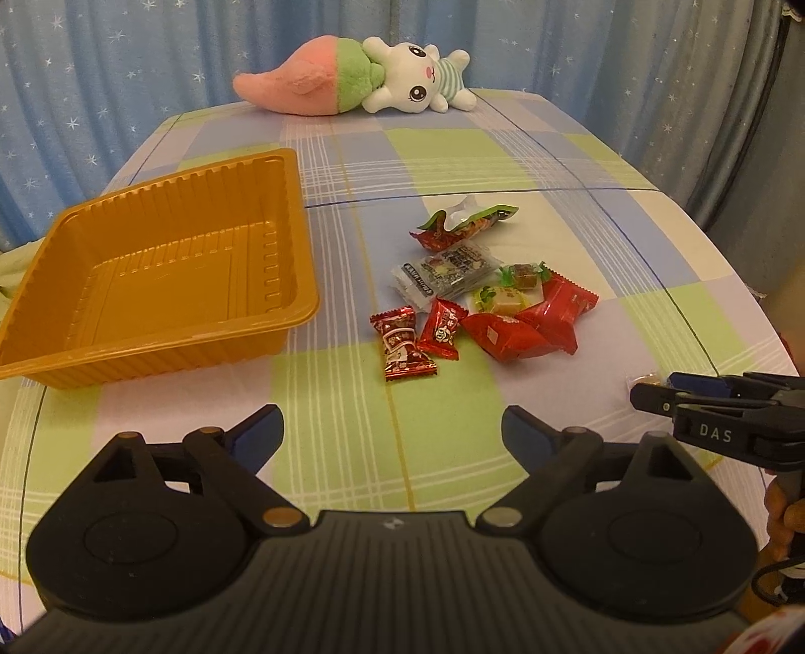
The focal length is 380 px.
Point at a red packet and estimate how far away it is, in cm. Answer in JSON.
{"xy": [440, 330], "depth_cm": 25.0}
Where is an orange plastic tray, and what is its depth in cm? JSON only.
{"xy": [188, 268], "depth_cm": 30.8}
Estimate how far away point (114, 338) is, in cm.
25.5
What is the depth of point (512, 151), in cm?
46.8
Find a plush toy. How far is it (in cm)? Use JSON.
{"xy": [331, 76], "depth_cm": 44.5}
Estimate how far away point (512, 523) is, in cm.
5.7
